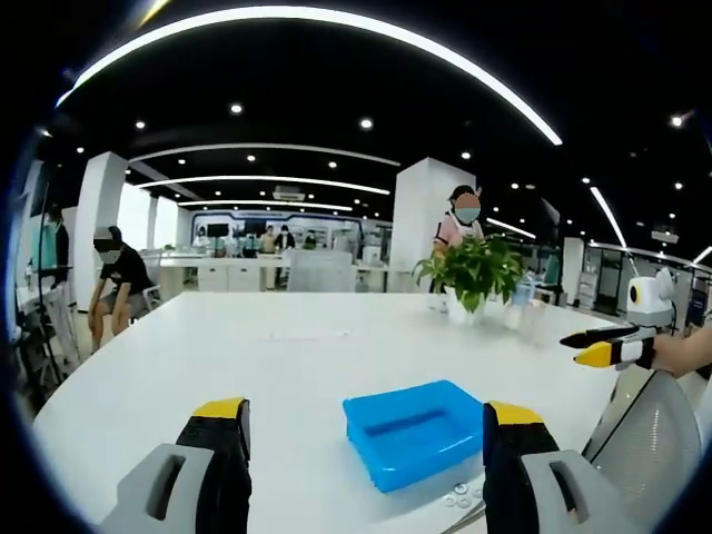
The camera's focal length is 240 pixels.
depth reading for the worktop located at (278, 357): 0.46 m.
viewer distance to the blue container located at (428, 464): 0.18 m.
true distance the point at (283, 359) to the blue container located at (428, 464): 0.36 m.
